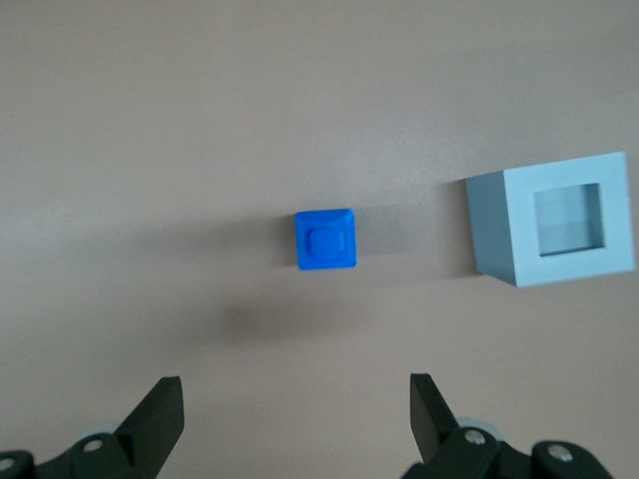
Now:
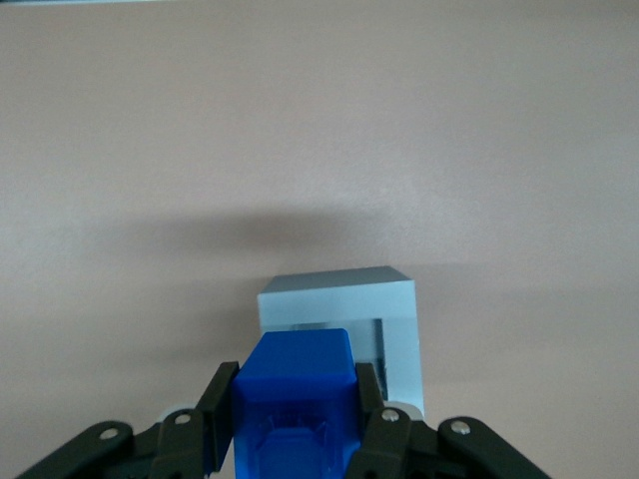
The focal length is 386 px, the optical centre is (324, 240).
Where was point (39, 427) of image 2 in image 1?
[283, 315]
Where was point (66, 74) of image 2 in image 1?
[286, 14]
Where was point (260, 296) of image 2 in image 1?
[505, 173]
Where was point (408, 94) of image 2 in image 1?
[579, 14]
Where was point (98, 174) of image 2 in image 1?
[319, 99]
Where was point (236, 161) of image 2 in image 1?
[435, 81]
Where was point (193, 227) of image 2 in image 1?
[402, 139]
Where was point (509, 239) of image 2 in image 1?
out of view
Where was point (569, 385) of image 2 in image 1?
out of view
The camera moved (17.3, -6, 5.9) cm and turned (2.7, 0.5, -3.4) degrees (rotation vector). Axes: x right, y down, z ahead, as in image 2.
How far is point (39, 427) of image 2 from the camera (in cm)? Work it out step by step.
In image 1: (283, 315)
Lens distortion: small
Without the rotation = (283, 315) rotated by (-2.7, -0.5, 3.4) degrees = (274, 331)
Shift in x = 274 − 39 = 235 px
Pixels from centre = 274 − 324 = -50 px
Depth = (focal length × move right − pixels from centre × move ahead) ÷ shift = (386 × 17.3 − (-50) × 5.9) ÷ 235 = (6677.8 − (-295)) ÷ 235 = 6972.8 ÷ 235 = 29.7 cm
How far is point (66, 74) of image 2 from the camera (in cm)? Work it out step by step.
In image 1: (286, 14)
Lens distortion: small
Without the rotation = (286, 14) rotated by (-2.7, -0.5, 3.4) degrees = (296, 36)
Shift in x = 296 − 66 = 230 px
Pixels from centre = 296 − 324 = -28 px
Depth = (focal length × move right − pixels from centre × move ahead) ÷ shift = (386 × 17.3 − (-28) × 5.9) ÷ 230 = (6677.8 − (-165.2)) ÷ 230 = 6843 ÷ 230 = 29.8 cm
